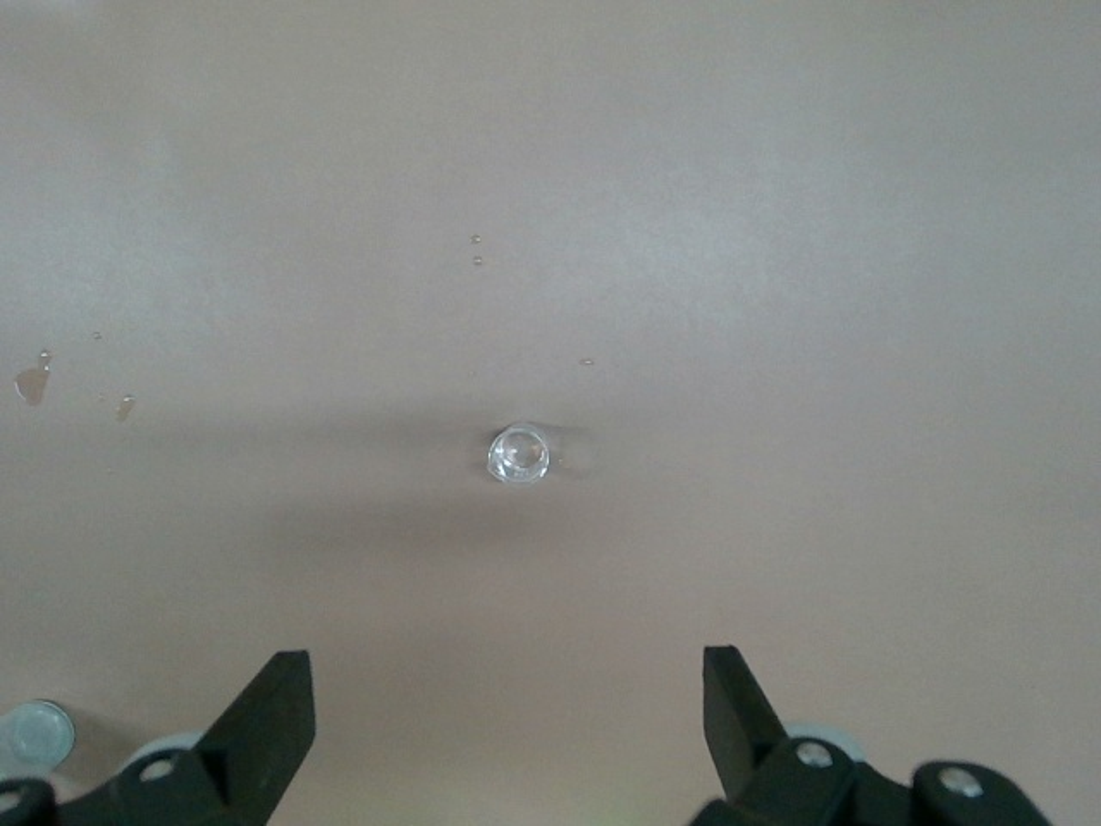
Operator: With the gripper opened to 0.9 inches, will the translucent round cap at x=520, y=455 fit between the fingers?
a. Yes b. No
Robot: b
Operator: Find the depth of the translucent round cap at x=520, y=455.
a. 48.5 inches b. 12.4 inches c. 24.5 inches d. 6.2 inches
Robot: c
